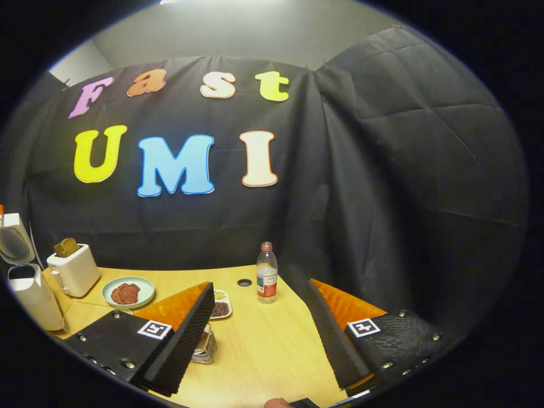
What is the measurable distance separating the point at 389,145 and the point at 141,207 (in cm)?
100.9

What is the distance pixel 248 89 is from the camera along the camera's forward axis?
2.559 feet

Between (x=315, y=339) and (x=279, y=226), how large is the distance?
60.0 centimetres

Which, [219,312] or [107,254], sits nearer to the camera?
[219,312]

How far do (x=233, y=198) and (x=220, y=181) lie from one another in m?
0.10

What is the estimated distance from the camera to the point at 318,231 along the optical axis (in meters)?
0.81

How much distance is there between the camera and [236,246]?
78.4 cm

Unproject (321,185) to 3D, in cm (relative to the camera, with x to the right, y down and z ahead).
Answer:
(22.7, -9.8, 81.1)

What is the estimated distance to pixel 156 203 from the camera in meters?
0.65

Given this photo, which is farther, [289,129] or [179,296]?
[289,129]

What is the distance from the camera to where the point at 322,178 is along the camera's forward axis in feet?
2.66

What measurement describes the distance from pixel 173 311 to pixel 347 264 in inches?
28.05

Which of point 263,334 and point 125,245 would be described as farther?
point 125,245

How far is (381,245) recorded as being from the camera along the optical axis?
1.884 feet

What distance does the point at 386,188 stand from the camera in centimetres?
57.2

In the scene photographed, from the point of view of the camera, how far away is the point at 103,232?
0.55 metres

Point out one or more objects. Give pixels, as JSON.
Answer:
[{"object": "rice cooker", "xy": [30, 292]}, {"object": "small metal holder", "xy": [205, 347]}, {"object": "water bottle", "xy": [267, 272]}, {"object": "wooden table", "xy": [263, 352]}, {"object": "white toaster", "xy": [73, 269]}]

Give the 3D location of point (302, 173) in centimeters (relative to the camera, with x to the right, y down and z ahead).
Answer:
(14.6, -16.0, 83.7)
